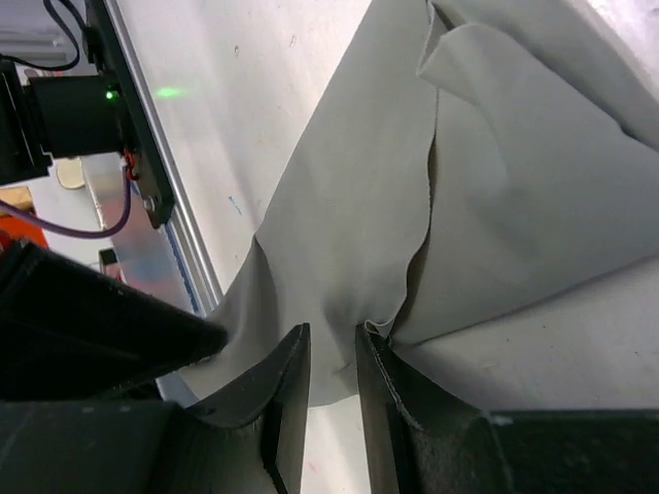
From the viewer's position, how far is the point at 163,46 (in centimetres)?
25.3

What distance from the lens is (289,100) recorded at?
153 millimetres

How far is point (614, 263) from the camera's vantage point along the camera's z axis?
7.5cm

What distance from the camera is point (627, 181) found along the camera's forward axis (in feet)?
0.23

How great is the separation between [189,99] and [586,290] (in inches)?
9.18

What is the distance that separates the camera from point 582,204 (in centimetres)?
7.6

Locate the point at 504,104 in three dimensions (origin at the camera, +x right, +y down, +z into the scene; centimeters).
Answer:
(3.4, -3.1, 8.2)

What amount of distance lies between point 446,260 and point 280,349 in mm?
51

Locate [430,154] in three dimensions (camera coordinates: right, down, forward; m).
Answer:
(0.024, -0.025, 0.104)

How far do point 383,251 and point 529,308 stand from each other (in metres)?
0.05

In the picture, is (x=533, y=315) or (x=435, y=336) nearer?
(x=533, y=315)

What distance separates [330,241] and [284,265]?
35 millimetres

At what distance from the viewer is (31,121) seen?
290 mm

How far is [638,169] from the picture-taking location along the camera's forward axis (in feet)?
0.22

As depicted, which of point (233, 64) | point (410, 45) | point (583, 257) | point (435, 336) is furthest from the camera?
point (233, 64)

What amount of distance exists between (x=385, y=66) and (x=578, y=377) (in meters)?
0.09

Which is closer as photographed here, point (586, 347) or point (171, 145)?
point (586, 347)

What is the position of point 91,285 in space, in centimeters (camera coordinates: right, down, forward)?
(-9.0, 1.2, 14.6)

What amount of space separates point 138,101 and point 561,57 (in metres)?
0.33

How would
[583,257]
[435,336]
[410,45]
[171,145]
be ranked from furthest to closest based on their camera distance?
[171,145] → [435,336] → [410,45] → [583,257]

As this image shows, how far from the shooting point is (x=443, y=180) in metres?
0.10

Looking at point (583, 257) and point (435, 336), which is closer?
point (583, 257)

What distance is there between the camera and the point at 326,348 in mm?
166
